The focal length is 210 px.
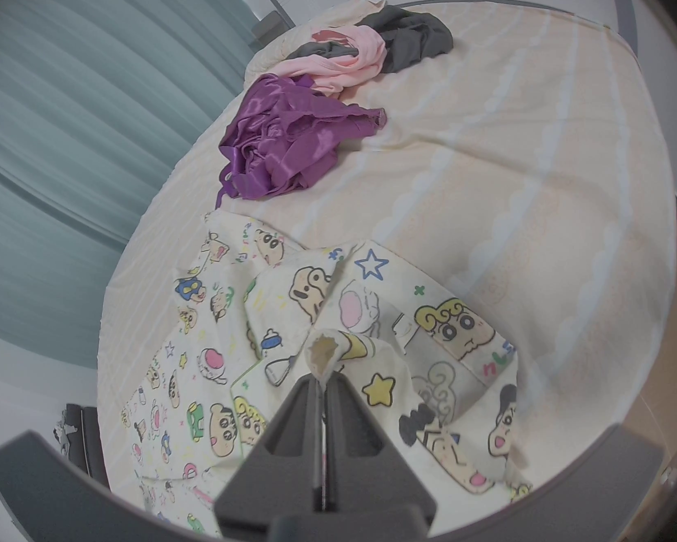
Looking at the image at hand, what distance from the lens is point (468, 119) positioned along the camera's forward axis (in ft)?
0.55

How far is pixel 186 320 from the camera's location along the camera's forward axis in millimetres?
252

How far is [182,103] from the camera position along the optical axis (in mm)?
838

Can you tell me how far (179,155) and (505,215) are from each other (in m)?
1.57

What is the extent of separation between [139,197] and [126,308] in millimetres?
984

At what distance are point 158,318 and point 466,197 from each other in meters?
0.50

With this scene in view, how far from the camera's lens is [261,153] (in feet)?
0.79

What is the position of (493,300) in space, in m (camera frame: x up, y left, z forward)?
(-0.019, -0.101, 0.122)

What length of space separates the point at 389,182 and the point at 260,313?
6.68 inches

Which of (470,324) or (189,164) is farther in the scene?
(189,164)

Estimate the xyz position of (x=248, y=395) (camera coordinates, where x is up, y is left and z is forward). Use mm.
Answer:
(-106, 74, 154)

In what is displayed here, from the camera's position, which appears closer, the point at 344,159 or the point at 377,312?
the point at 377,312

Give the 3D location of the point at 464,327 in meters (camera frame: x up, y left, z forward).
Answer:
(-0.035, -0.079, 0.121)

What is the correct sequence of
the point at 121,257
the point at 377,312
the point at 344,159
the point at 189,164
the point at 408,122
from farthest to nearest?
the point at 121,257, the point at 189,164, the point at 344,159, the point at 408,122, the point at 377,312

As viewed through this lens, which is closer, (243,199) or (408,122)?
(408,122)

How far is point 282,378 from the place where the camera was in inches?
6.34

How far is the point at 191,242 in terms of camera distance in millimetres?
346

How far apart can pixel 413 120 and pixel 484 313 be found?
7.73 inches

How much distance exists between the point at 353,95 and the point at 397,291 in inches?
12.24

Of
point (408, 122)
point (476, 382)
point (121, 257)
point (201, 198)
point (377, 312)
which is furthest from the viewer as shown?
point (121, 257)

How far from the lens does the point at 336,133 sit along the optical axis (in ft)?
0.66

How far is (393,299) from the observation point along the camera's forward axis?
0.494 ft

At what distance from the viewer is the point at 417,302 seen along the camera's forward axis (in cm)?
14.0
